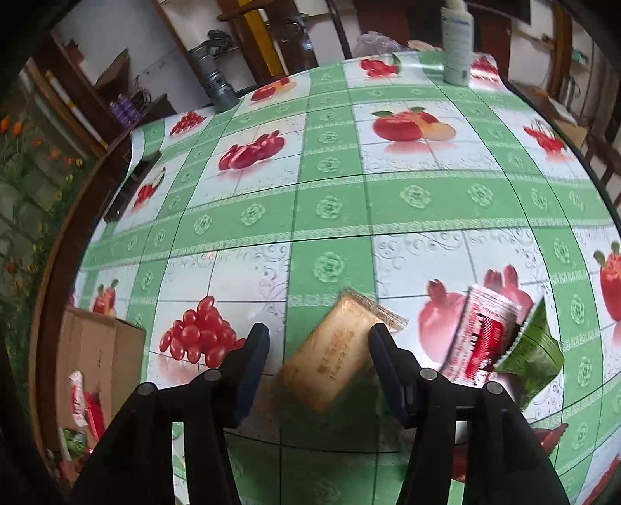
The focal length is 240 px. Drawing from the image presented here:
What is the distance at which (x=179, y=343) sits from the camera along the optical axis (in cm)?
16.2

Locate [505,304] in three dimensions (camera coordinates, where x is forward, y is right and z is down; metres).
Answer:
(0.113, 0.118, 0.023)

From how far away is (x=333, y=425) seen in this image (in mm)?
116

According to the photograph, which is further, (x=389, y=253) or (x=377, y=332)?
(x=389, y=253)

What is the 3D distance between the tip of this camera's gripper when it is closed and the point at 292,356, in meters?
0.023

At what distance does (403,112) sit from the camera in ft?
0.724

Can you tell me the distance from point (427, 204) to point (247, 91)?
0.426 m

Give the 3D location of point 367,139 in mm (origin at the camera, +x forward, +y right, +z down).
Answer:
(210, 51, -128)

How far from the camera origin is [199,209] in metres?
0.226

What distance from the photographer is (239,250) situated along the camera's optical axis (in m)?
0.185

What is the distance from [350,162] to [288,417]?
0.670 ft

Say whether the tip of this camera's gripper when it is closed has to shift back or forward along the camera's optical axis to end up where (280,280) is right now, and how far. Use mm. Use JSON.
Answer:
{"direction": "forward", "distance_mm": 35}

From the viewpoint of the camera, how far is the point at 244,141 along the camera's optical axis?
0.267 metres

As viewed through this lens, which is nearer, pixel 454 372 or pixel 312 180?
pixel 454 372

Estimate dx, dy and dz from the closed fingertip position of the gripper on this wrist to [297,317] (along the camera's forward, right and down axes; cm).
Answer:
(2.0, -1.4, -0.5)

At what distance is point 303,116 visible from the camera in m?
0.259

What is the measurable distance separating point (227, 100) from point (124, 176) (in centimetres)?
28.8

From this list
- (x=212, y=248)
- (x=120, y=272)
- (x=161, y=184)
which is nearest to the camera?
(x=212, y=248)

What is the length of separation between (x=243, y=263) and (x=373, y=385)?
126 mm

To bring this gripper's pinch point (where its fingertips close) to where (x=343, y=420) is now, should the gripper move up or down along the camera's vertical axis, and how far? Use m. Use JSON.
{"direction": "down", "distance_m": 0.051}

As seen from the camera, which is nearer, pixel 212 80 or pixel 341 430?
pixel 341 430

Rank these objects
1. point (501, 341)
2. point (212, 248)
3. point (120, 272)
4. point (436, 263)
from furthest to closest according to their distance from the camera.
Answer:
point (120, 272) → point (212, 248) → point (436, 263) → point (501, 341)

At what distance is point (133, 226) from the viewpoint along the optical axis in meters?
0.264

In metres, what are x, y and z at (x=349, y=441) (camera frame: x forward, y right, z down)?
(0.109, 0.019, 0.099)

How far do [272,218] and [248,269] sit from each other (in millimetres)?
47

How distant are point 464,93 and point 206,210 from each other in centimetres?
37.4

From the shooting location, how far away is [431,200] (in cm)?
16.2
